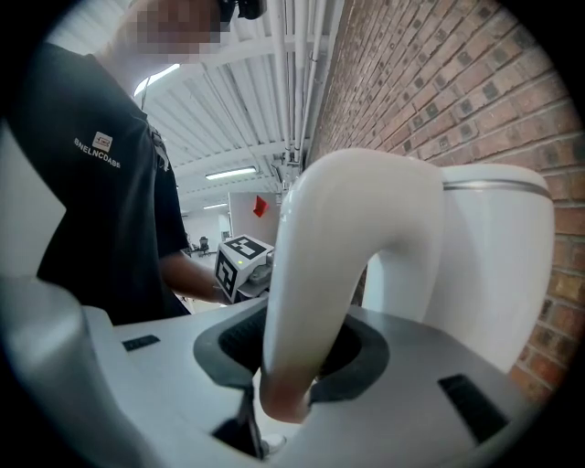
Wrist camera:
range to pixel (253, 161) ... 289.2 cm
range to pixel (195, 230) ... 360.8 cm
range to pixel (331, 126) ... 110.4 cm
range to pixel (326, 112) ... 112.4 cm
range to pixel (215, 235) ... 387.0 cm
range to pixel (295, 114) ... 135.0 cm
